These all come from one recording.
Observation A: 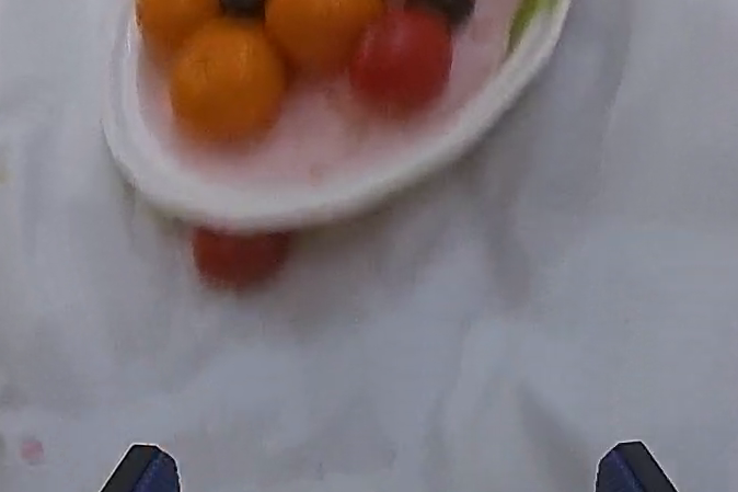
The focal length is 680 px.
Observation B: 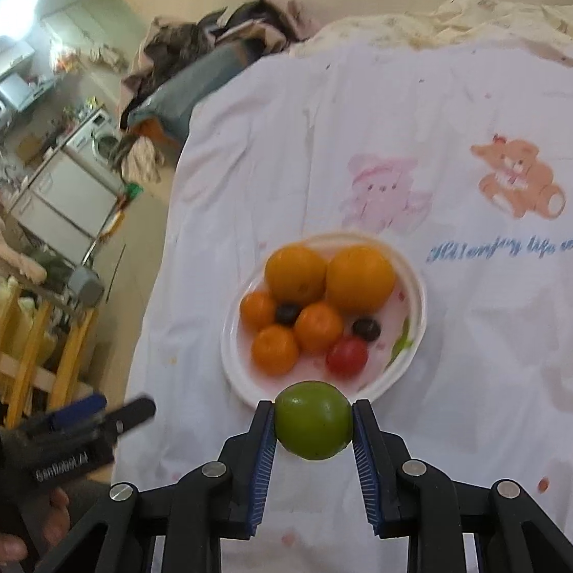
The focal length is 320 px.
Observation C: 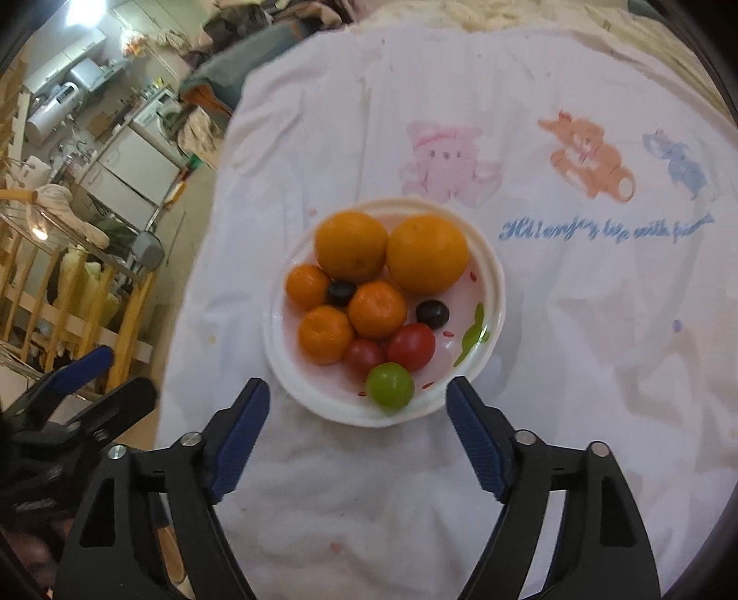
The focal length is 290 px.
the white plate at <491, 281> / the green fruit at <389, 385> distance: 105 mm
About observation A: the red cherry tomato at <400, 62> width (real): 31 mm
